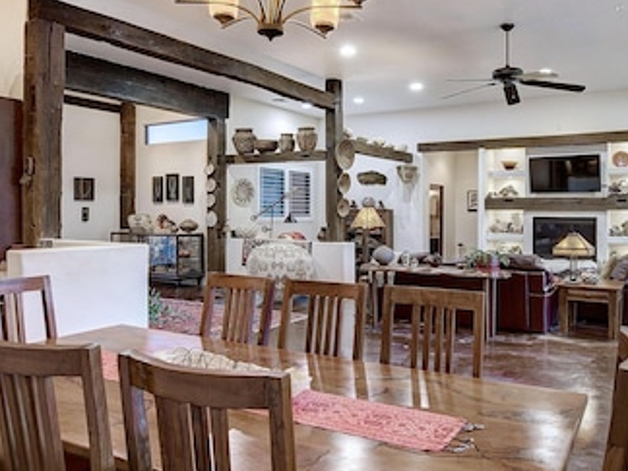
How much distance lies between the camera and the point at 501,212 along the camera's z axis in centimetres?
1079

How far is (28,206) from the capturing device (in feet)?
16.4

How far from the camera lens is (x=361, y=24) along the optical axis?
21.0 feet

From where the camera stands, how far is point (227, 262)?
936 centimetres

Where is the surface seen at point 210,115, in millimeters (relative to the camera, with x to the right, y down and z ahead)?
(-1521, -1797, 9534)

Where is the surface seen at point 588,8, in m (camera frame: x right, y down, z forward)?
(2.66, -2.18, 5.68)

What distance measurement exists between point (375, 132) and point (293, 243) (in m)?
5.36

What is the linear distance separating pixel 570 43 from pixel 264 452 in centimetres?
679

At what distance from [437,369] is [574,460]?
51.5 inches

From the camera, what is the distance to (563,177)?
399 inches

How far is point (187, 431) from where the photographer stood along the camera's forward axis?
115 centimetres

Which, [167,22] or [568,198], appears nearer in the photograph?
[167,22]

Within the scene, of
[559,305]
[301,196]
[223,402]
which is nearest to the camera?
[223,402]

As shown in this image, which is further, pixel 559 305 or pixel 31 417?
pixel 559 305

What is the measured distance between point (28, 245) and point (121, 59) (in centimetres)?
370

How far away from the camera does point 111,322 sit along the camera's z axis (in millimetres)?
4508

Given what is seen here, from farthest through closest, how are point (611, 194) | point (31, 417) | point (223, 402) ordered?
point (611, 194), point (31, 417), point (223, 402)

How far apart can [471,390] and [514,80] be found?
5.53 m

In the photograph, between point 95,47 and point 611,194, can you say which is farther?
point 611,194

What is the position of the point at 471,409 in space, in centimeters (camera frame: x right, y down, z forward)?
(47, 52, 171)

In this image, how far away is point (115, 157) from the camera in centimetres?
1112

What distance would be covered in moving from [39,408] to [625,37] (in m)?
7.07

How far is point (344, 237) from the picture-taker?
827cm
